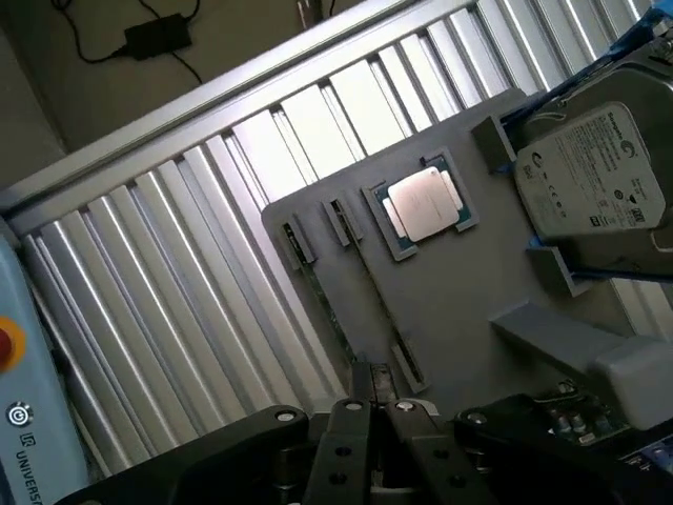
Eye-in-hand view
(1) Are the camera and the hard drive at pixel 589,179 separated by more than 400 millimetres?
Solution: nope
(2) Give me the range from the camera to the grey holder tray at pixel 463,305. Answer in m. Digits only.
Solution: 0.296
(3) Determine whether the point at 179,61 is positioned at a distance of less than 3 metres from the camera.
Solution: yep
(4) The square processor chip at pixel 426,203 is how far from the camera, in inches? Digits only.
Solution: 11.0
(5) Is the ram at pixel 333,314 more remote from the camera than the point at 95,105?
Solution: nope
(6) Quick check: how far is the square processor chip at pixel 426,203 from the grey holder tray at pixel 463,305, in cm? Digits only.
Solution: 7.9
